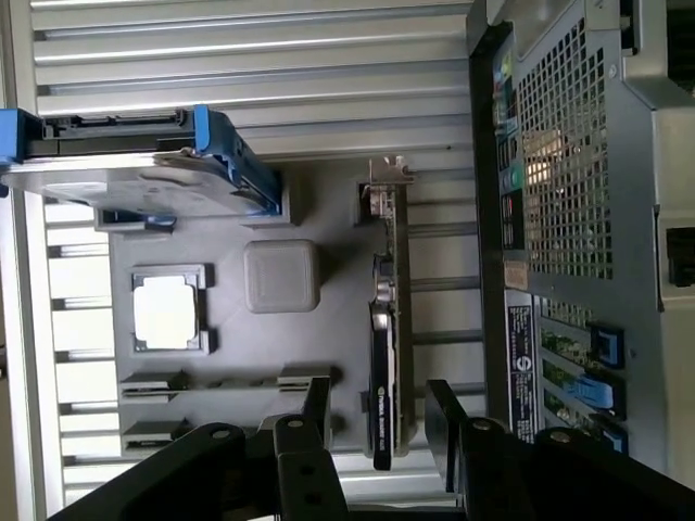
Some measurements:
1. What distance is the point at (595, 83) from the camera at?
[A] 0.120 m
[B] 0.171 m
[B]
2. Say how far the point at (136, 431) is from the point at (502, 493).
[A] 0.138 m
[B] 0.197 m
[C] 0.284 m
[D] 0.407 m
[C]
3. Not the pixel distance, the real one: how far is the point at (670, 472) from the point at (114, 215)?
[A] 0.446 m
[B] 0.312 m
[B]
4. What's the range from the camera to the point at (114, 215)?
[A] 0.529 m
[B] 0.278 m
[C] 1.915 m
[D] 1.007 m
[B]
